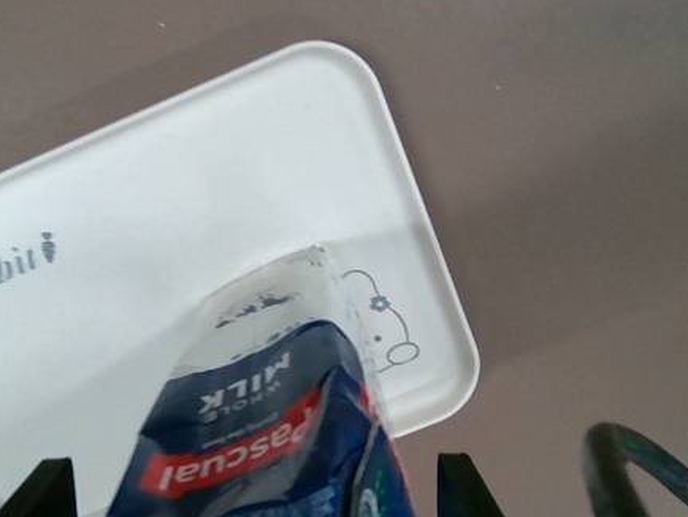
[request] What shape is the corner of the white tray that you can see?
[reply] It is smoothly rounded rather than sharp.
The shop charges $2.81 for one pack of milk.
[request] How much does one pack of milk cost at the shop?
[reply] $2.81
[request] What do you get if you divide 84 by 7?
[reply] Dividing 84 by 7 gives 12.
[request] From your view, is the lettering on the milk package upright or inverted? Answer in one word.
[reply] Inverted
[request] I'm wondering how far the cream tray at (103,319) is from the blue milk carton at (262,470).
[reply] Around 8.1 inches, point to point.
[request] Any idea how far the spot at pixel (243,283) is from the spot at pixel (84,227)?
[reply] Looks like 3.5 inches.
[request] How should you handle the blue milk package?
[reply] Grip it gently but securely so that you don't crush or puncture it.
